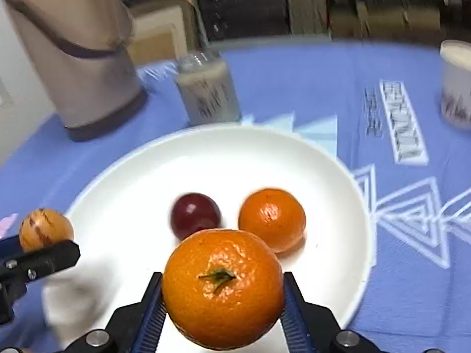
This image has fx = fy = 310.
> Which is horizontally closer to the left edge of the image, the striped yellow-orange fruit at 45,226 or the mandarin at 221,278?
The striped yellow-orange fruit
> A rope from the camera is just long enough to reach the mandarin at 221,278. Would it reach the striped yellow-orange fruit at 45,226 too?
No
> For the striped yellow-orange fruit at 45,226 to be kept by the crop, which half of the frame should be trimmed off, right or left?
Right
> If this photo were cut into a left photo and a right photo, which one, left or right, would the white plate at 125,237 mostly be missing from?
Right
